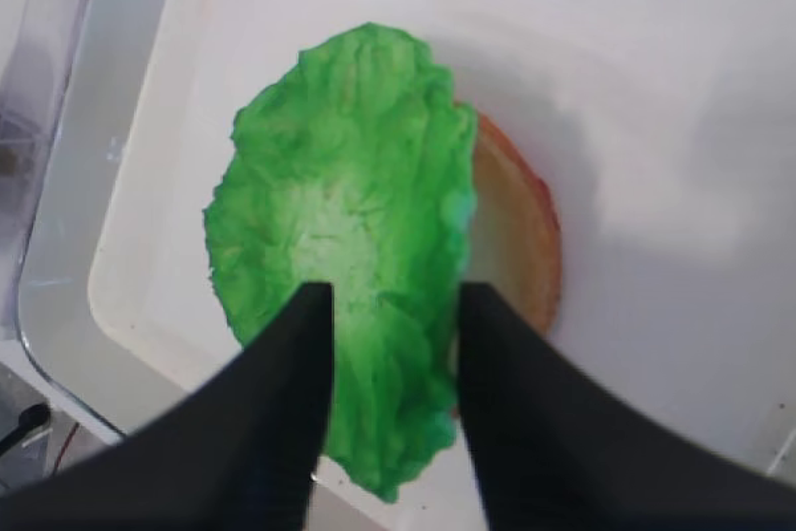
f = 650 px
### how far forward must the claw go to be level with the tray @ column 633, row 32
72 mm

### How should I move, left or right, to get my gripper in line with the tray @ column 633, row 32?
right

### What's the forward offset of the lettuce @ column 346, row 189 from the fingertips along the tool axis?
21 mm

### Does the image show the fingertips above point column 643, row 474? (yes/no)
yes

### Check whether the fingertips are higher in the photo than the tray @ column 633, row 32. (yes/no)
no

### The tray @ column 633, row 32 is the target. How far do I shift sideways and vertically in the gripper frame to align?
64 mm right and 44 mm up

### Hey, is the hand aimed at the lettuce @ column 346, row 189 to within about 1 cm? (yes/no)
no

